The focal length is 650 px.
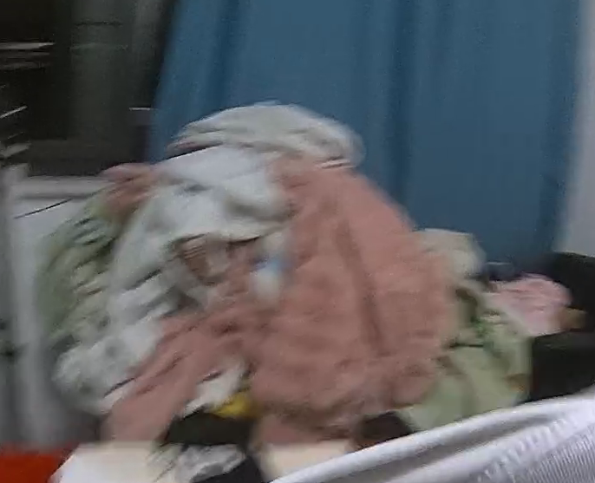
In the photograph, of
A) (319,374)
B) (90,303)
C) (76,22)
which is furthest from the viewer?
(76,22)

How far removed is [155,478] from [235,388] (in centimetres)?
64.9

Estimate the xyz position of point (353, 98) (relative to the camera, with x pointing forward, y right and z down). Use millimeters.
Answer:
(1832, 163, -414)

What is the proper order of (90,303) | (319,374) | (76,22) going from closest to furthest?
(319,374) < (90,303) < (76,22)

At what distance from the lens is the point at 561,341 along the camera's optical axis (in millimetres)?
1351

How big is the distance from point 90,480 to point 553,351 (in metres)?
1.088

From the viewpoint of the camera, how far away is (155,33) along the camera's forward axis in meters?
1.765

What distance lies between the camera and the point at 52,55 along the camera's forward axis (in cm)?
166.8

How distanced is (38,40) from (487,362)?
143.8 centimetres

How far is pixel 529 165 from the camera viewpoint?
2090 millimetres

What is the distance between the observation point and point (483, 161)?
202.0 centimetres

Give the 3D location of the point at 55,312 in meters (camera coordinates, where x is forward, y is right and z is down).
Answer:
(1.443, -0.568, 0.157)

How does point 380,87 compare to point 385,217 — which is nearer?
point 385,217

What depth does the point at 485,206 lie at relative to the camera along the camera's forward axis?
204.9cm

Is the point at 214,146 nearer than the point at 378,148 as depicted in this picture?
Yes

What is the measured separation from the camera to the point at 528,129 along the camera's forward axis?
81.31 inches

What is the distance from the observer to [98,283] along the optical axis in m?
1.324

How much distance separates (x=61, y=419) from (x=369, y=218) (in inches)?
34.14

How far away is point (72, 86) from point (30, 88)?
11.8cm

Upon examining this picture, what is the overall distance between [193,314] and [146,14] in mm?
967

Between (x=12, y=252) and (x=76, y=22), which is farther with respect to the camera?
(x=76, y=22)

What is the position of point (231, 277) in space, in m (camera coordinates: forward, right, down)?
(1.274, -0.130, 0.070)

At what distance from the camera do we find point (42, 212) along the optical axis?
149.4 cm
